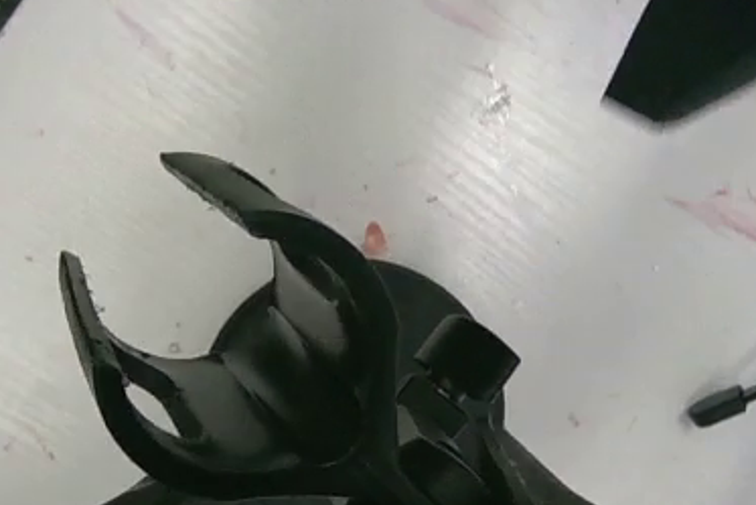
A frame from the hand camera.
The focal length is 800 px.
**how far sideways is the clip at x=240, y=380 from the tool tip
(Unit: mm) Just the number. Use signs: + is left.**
17

